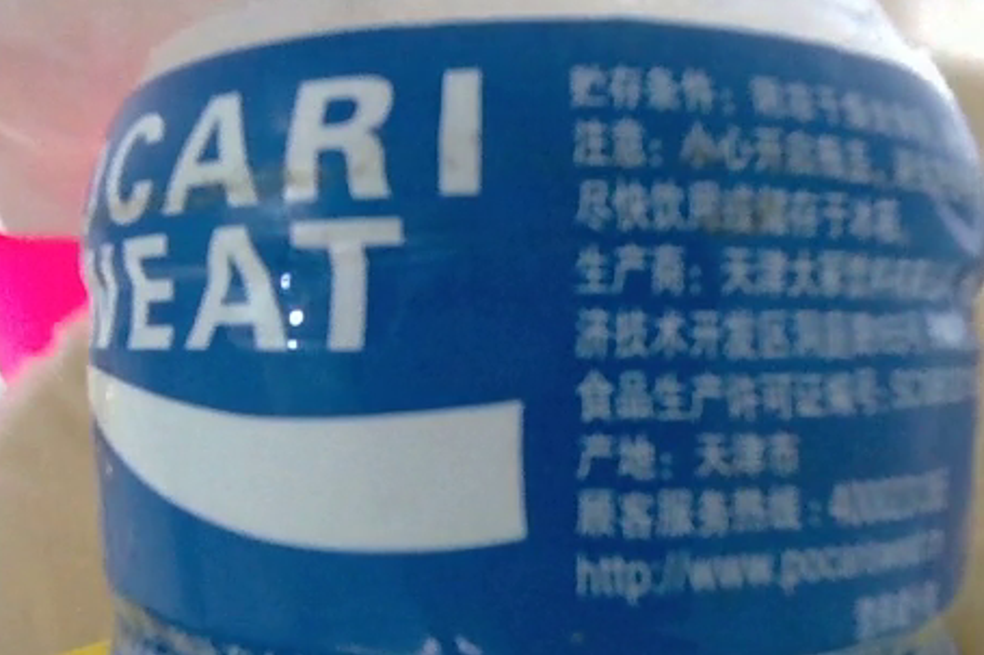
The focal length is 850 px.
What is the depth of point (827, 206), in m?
0.057
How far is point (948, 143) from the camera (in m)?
0.066
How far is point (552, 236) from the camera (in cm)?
5.1
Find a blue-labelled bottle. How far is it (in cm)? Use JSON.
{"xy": [526, 388], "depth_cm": 5.0}
